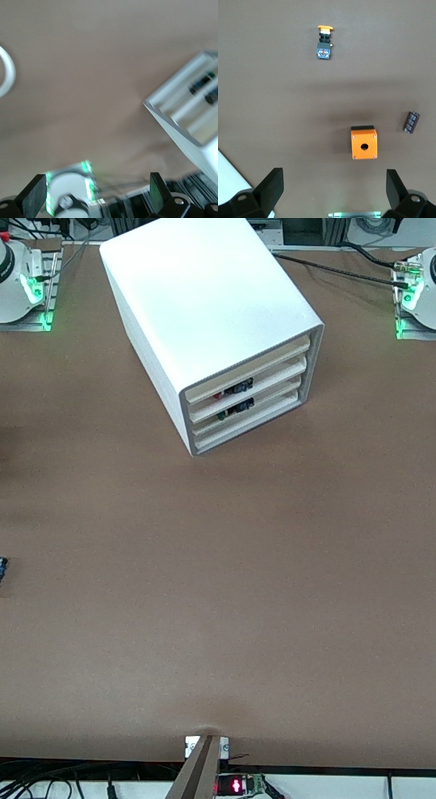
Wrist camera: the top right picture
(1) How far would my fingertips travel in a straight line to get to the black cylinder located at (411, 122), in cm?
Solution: 40.9 centimeters
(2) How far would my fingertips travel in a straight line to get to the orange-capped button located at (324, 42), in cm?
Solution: 37.2 centimeters
